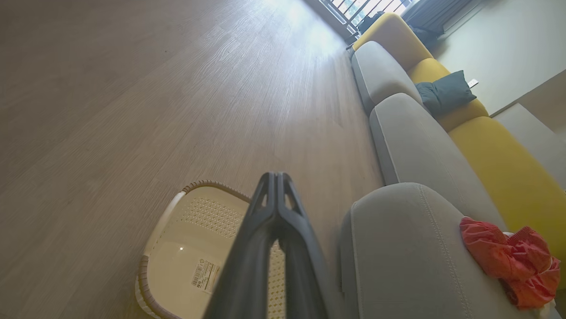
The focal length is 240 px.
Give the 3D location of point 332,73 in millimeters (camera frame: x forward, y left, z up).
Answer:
(1930, -413, 723)

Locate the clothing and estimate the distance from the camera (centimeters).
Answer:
(511, 258), 48.7 centimeters

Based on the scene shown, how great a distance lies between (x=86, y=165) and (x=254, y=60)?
2.999 ft

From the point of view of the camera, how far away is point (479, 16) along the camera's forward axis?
2.50m

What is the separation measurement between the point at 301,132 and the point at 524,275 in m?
0.83

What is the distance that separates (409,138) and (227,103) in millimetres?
1005

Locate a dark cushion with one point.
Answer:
[444,95]

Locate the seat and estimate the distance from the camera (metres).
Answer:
(403, 258), 0.553 metres

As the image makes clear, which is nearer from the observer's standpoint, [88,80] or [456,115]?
[88,80]

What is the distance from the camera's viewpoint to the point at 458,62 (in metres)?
2.41

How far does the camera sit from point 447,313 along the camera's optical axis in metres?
0.44

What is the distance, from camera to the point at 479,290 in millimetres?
462

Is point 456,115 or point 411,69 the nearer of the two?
point 456,115

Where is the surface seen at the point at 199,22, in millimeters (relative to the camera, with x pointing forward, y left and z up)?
(1036, 382, 626)

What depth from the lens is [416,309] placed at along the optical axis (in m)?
0.47

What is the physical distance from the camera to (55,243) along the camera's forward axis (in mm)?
374

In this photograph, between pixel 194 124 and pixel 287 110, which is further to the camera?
pixel 287 110

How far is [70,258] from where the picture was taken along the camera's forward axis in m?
0.38

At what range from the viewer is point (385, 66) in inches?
75.12

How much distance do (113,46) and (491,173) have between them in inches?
74.07

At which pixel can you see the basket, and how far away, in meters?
(188,235), 0.509 meters
